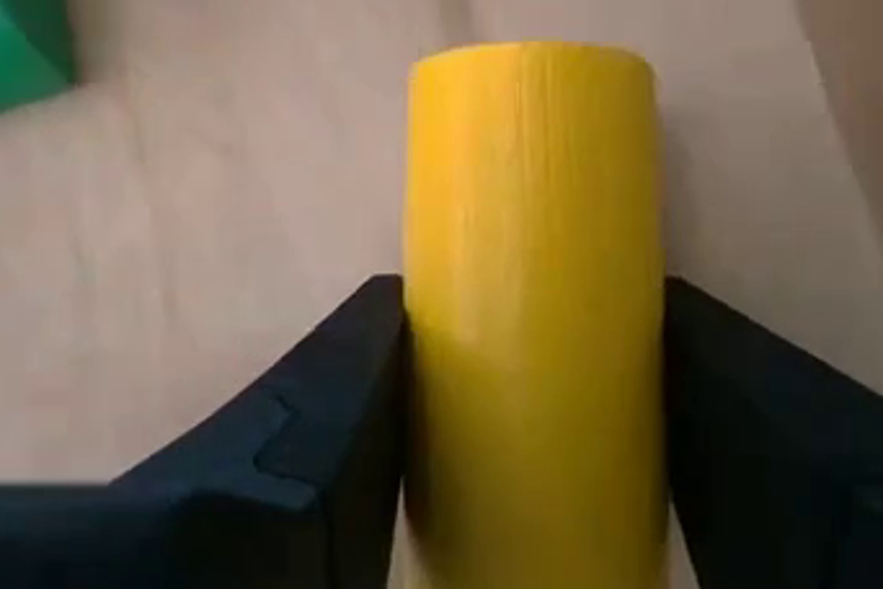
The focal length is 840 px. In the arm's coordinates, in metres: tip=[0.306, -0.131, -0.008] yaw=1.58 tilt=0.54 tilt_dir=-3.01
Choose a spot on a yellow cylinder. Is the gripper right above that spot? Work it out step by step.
Yellow cylinder: at (533, 189)
Where the gripper would land: (523, 330)
Error right in the image ≈ 0.001 m
Error up in the image ≈ 0.014 m
Image right, in the arm's axes = (cos(yaw), sin(yaw)) = (cos(1.58), sin(1.58)) = (-0.009, 1.000)
Image up, in the arm's axes = (-sin(yaw), cos(yaw)) = (-1.000, -0.009)
Move = error right · image right + error up · image up = 0.001 · (-0.009, 1.000) + 0.014 · (-1.000, -0.009) = (-0.014, 0.001) m
Goal = tip + move = (0.306, -0.131) + (-0.014, 0.001) = (0.292, -0.130) m
Length of the move = √((-0.014)² + 0.001²) = 0.014 m
Lined up (within 0.02 m)? 0.014 < 0.02, so yes
